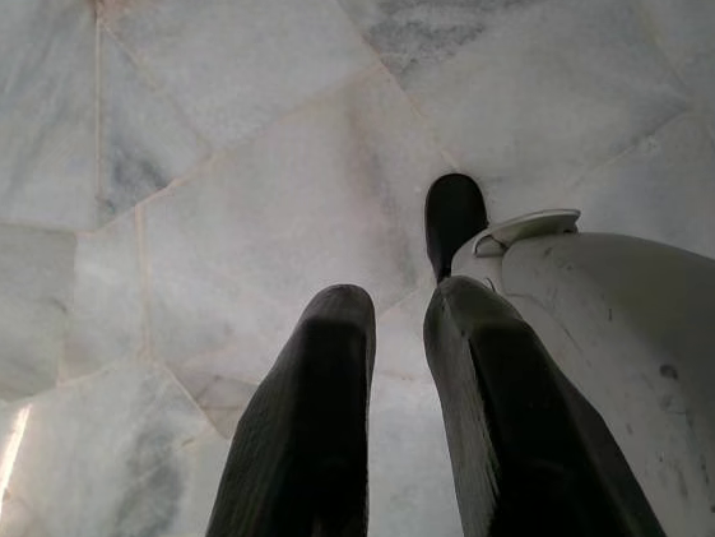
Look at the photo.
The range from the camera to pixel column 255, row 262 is 68.1 cm.
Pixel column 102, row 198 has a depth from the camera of 69.7 cm.
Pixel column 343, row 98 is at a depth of 63.7 cm.
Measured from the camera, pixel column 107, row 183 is 69.3 cm away.
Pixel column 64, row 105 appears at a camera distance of 68.6 cm.
